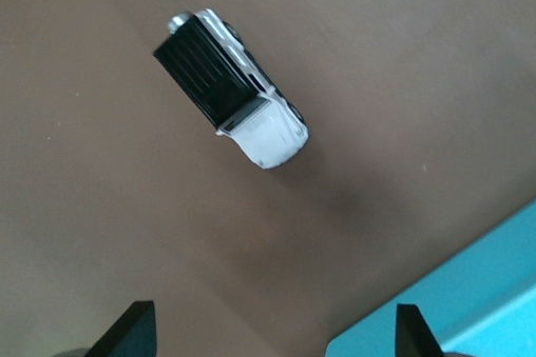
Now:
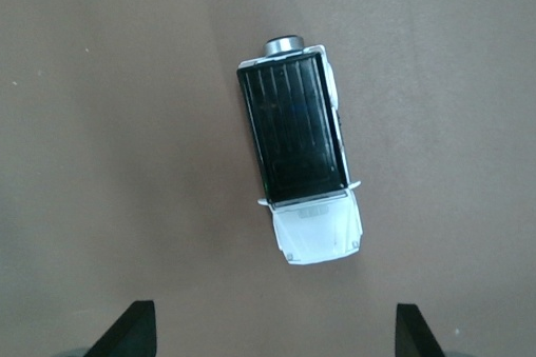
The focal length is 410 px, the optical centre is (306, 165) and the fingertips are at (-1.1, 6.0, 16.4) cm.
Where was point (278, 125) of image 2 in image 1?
[192, 75]
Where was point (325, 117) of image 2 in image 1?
[220, 54]
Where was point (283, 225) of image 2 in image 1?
[245, 143]
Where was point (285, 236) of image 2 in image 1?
[251, 150]
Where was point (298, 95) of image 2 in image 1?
[196, 49]
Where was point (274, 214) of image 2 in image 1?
[233, 137]
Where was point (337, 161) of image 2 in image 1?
[244, 79]
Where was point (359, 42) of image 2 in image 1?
out of view
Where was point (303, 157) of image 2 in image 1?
[219, 86]
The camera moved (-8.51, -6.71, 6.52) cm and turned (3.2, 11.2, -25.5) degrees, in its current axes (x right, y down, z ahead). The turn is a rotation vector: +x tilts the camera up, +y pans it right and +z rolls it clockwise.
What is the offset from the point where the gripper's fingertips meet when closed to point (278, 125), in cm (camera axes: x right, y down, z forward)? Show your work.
Same point in image 1: (192, 75)
Lens distortion: small
With the camera's turn undone = (192, 75) rotated by (-3.2, -11.2, 25.5) degrees = (154, 33)
Disparity in x = 154 − 278 = -124 px
Pixels from centre = 154 − 306 = -152 px
Depth = (focal length × move right − pixels from centre × move ahead) / disparity = (410 × (-8.51) − (-152) × 6.52) / (-124) = (-3489.1 − (-991.04)) / (-124) = -2498.06 / (-124) = 20.1 cm
Right of the camera = (x − centre x) × depth / focal length = (278 − 306) × 20.1 / 410 = -1.4 cm
Down from the camera = (y − centre y) × depth / focal length = (125 − 165) × 20.1 / 410 = -2.0 cm
From the fingertips = (right, down, depth) − fingertips = (-1.4, -2.0, 20.1) − (-1.1, 6.0, 16.4) = (-0.3, -8.0, 3.7) cm
Is that point where the fingertips would close? no
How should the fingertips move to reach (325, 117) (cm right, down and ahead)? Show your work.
Same point in image 1: (220, 54)
Lens distortion: small
With the camera's turn undone = (220, 54) rotated by (-3.2, -11.2, 25.5) degrees = (191, 28)
Disparity in x = 191 − 325 = -134 px
Pixels from centre = 191 − 306 = -115 px
Depth = (focal length × move right − pixels from centre × move ahead) / disparity = (410 × (-8.51) − (-115) × 6.52) / (-134) = (-3489.1 − (-749.8)) / (-134) = -2739.3 / (-134) = 20.4 cm
Right of the camera = (x − centre x) × depth / focal length = (325 − 306) × 20.4 / 410 = 0.9 cm
Down from the camera = (y − centre y) × depth / focal length = (117 − 165) × 20.4 / 410 = -2.4 cm
From the fingertips = (right, down, depth) − fingertips = (0.9, -2.4, 20.4) − (-1.1, 6.0, 16.4) = (2.0, -8.4, 4.0) cm
Is that point where the fingertips would close? no
